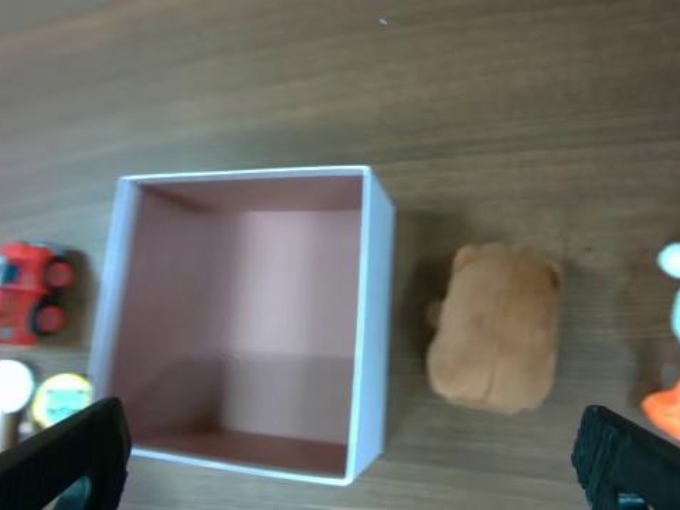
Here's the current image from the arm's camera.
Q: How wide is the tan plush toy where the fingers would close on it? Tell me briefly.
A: In reality, the tan plush toy is 7.4 cm wide.
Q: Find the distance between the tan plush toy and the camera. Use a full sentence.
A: The picture puts the tan plush toy at a depth of 27.0 cm.
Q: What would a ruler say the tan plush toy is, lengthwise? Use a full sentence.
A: Tip to tip, the tan plush toy measures about 10.5 cm.
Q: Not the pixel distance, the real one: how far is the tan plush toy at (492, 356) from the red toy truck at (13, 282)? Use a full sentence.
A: The segment joining the tan plush toy at (492, 356) and the red toy truck at (13, 282) has a length of 40.7 cm.
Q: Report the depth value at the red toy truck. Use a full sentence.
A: The camera sees the red toy truck at a depth of 40.1 cm.
